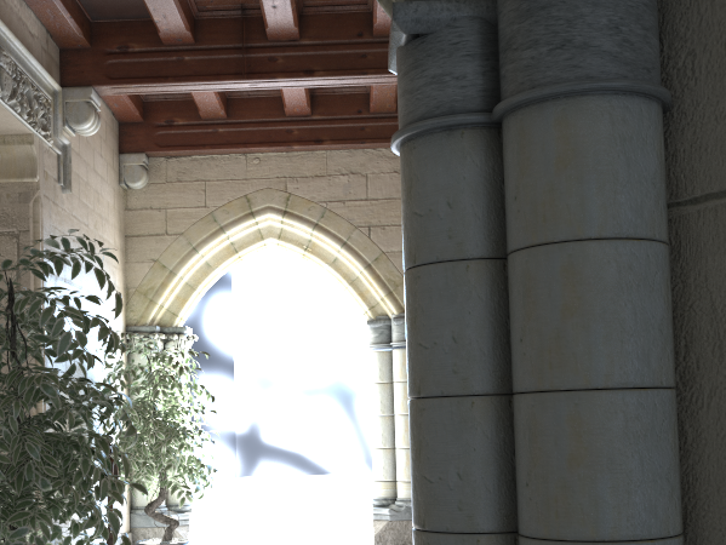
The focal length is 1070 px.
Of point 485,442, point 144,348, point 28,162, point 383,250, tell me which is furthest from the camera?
point 383,250

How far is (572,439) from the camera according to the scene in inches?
64.9

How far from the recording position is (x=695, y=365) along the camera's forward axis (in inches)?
69.2

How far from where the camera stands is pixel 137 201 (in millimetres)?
7627

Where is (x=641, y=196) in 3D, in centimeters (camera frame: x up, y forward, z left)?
(12, 170, -43)

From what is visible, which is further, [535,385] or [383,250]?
[383,250]

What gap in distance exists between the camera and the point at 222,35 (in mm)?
6107

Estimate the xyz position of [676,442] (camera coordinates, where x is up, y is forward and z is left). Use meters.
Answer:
(-0.27, 1.70, -0.50)

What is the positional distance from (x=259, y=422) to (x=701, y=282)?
775cm

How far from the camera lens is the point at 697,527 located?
5.68 feet

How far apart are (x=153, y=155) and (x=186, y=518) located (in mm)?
2569

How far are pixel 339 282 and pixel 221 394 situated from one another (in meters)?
2.12

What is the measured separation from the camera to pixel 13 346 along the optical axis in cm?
319

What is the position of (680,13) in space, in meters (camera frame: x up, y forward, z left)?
(0.42, 1.83, -0.52)

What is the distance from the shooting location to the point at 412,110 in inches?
75.9

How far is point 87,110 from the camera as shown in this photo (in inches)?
237

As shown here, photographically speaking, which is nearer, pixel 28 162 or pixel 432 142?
pixel 432 142

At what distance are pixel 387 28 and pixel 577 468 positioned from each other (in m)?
4.65

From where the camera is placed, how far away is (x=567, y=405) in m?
1.66

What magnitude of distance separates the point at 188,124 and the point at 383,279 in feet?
5.71

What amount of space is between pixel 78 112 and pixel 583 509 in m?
4.97

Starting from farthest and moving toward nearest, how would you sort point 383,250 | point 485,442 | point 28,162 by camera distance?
1. point 383,250
2. point 28,162
3. point 485,442

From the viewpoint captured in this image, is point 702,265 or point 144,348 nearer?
point 702,265
